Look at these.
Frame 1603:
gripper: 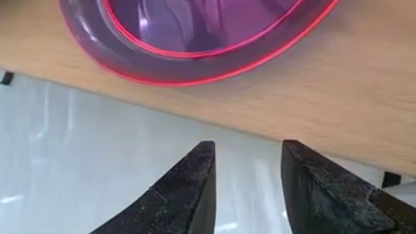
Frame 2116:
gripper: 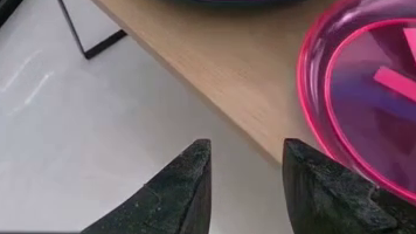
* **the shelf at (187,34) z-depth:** 9.4in
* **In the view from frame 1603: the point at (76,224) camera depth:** 14.0in
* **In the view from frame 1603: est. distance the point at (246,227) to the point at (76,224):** 6.4in
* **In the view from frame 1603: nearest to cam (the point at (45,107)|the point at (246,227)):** The point at (246,227)
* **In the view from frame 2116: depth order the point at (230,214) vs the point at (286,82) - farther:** The point at (230,214)
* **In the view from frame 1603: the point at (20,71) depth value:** 8.3in
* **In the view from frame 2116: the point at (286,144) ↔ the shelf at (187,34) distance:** 6.1in
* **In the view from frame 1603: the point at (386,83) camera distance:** 5.5in
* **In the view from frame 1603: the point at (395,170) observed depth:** 5.3in
